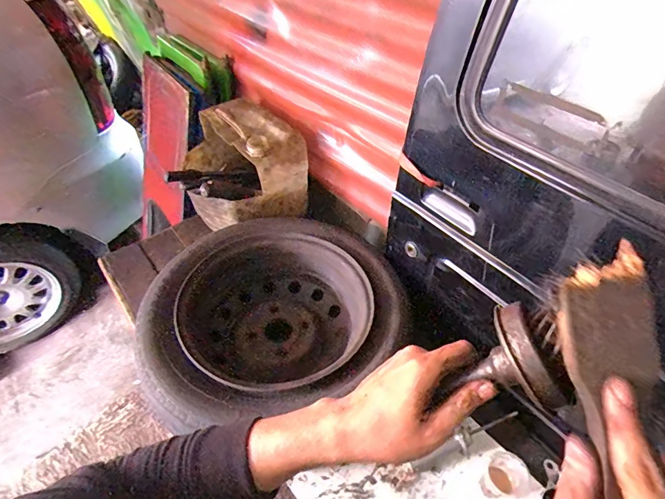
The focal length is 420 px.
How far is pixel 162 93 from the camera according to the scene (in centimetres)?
131.5

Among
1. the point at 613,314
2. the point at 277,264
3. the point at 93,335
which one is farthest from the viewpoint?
the point at 93,335

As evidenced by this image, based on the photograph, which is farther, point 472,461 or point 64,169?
point 64,169

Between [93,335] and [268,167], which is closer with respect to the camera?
[268,167]

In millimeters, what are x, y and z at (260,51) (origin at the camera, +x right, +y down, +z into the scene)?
(-193, -531, 1119)

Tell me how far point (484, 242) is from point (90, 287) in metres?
1.684

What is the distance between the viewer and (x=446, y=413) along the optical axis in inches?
12.62

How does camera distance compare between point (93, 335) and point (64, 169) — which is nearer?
point (64, 169)

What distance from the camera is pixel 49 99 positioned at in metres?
1.391

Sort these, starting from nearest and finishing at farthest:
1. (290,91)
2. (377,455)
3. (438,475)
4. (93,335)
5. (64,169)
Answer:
(377,455) → (438,475) → (290,91) → (64,169) → (93,335)

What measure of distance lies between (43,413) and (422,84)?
169.0cm

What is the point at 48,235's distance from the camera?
155.0 cm

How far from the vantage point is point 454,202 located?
73.3 centimetres

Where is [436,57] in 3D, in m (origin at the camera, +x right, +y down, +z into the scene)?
(0.155, -0.287, 0.629)

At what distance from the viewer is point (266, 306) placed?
3.010 ft

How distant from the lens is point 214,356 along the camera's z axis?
2.594 feet

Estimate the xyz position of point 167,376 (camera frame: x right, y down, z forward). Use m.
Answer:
(-0.287, 0.221, 0.725)

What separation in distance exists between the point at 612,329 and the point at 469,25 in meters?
0.492

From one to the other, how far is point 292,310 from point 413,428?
630mm

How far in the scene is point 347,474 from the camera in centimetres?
76.7

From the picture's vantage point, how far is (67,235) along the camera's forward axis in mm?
1607

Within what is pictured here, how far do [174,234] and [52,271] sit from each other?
0.735m

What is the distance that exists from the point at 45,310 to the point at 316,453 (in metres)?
1.789
